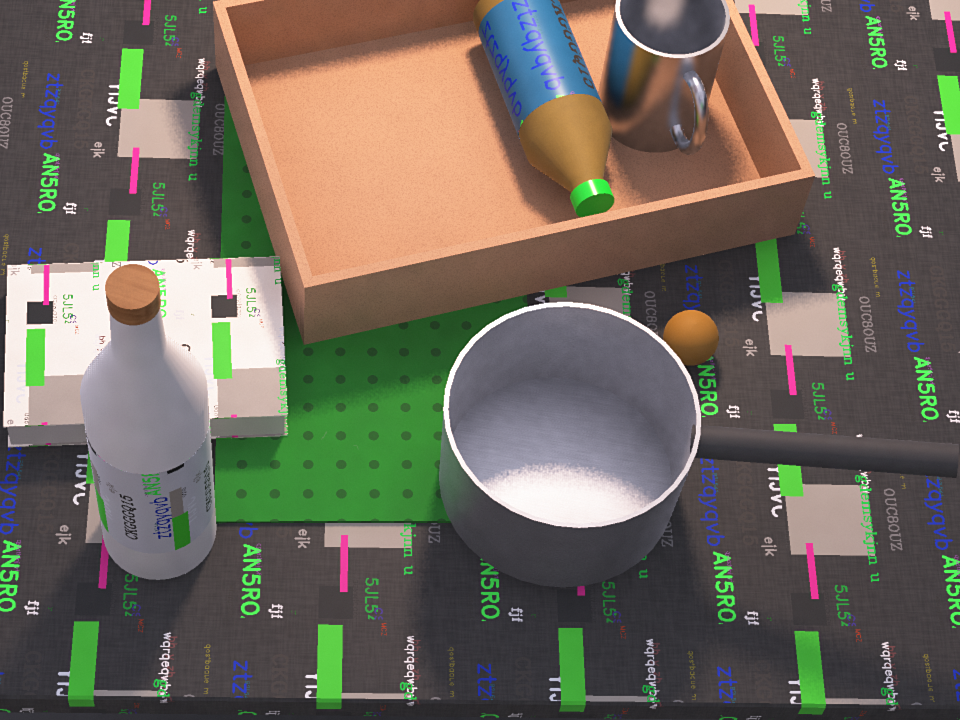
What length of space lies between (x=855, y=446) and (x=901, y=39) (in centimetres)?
46.6

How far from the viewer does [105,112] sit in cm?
164.2

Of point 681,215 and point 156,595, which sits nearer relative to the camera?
point 156,595

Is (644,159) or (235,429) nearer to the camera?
(235,429)

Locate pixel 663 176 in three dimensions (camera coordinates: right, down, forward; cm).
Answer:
(13.9, -13.9, 164.3)

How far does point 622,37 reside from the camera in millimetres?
1570

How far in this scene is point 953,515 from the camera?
1518mm

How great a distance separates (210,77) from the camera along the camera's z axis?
1.667m

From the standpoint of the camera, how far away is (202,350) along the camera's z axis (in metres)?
1.504

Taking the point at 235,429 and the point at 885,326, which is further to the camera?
the point at 885,326

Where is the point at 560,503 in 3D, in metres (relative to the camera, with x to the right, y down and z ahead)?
(0.055, 0.099, 1.492)

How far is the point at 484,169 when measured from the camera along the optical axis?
1.634 m

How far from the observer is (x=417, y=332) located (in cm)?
155.9

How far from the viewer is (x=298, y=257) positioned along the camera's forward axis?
1.495 meters

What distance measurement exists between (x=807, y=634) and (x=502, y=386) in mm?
273

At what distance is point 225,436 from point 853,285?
479 millimetres

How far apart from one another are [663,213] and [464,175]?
169 mm
